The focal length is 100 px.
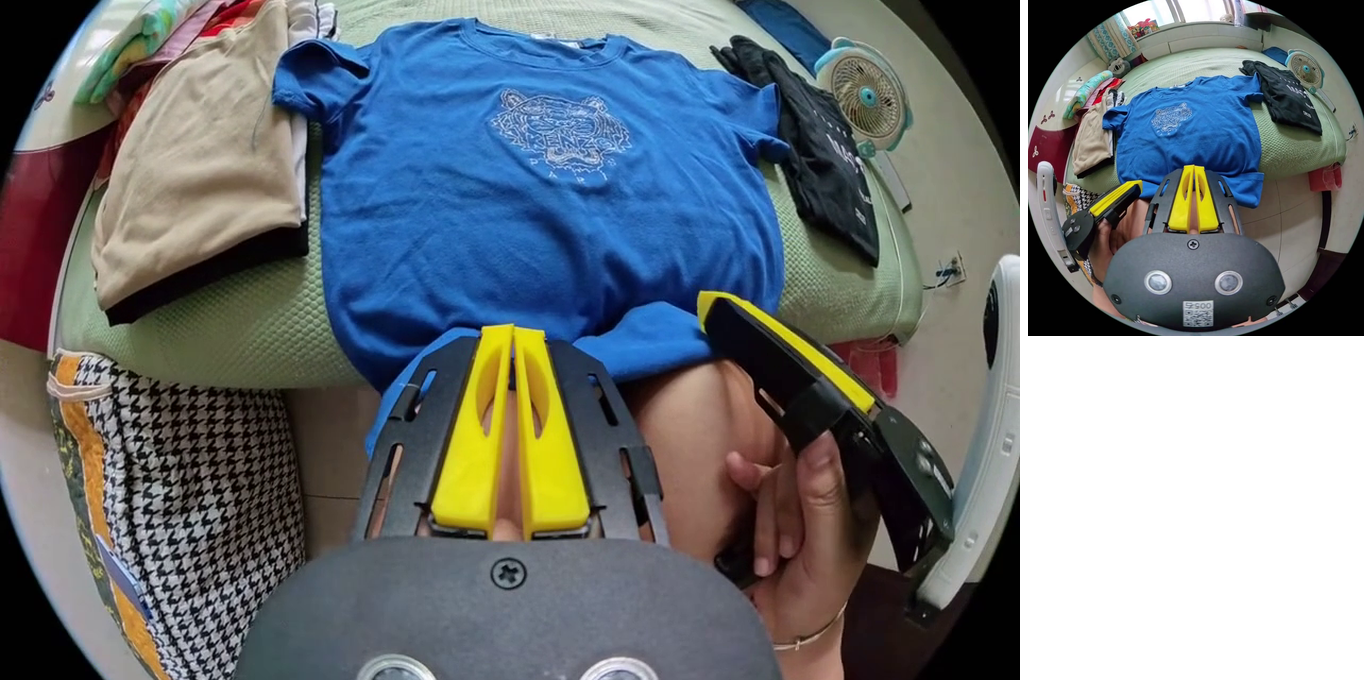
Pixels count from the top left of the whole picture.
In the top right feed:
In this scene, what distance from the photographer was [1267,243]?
1.446ft

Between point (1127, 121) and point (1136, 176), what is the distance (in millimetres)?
211

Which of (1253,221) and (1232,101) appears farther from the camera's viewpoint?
(1253,221)

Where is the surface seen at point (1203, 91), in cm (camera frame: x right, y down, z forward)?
(1.8, -25.3, 25.5)

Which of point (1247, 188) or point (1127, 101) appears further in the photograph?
point (1127, 101)

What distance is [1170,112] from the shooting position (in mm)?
255

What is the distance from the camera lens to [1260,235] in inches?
18.48

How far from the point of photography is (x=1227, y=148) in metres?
0.20

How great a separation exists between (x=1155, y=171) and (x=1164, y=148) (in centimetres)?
6.0

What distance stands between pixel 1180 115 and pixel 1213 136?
0.12 m

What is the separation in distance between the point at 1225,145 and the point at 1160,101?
270mm

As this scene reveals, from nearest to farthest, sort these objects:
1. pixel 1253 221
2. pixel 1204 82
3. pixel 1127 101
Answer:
pixel 1204 82
pixel 1127 101
pixel 1253 221

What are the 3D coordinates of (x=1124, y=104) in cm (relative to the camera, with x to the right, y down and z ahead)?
(-34.6, -31.2, 31.9)

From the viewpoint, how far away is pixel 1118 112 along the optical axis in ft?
0.82

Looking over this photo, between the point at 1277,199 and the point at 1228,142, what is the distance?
2.015 ft

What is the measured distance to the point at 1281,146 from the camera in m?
0.18

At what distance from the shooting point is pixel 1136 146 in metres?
0.25

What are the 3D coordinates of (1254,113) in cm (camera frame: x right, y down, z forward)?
(14.7, -14.7, 20.4)

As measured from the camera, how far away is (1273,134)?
0.18 metres

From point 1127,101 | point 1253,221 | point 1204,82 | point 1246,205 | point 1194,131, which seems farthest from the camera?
point 1253,221

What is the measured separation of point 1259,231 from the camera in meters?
0.48

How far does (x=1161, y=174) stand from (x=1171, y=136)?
94 millimetres

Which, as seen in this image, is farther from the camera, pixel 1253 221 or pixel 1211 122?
pixel 1253 221
